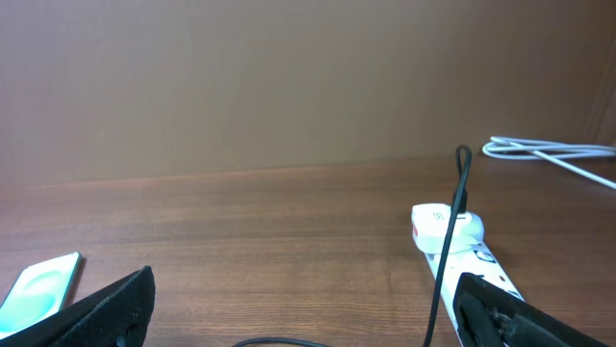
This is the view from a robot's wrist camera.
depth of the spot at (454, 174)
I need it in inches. About 21.3 inches.
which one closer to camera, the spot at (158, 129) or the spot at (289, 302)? The spot at (289, 302).
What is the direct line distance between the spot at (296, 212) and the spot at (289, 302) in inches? About 6.7 inches.
